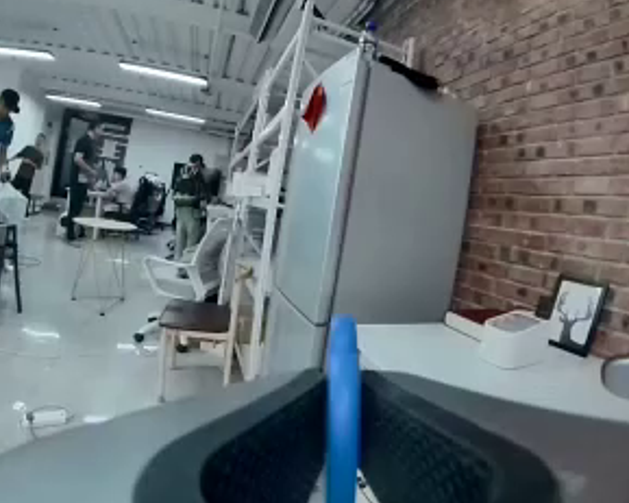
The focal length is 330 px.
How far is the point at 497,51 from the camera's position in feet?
3.490

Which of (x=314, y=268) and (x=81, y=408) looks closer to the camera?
(x=314, y=268)

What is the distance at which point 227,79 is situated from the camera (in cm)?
410.9

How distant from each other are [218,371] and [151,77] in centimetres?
416.2

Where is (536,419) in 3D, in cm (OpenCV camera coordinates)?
(5.1, 4.1, 6.5)

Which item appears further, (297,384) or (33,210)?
(33,210)

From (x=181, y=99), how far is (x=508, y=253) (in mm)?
4587

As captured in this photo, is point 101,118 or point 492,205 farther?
point 101,118

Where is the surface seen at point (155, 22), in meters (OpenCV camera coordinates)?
(-1.918, -2.611, 3.113)

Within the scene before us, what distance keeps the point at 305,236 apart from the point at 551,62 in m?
1.051

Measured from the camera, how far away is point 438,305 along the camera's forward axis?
116.3 centimetres

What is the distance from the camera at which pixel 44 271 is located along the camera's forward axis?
2902 mm

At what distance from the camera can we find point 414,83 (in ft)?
3.180

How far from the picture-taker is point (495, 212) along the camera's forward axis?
3.573ft

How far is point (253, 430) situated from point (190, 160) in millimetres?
4350

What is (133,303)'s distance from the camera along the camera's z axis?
272.0cm

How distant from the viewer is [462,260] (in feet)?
4.040

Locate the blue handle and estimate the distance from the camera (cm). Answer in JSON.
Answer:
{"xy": [340, 425], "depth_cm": 9.6}
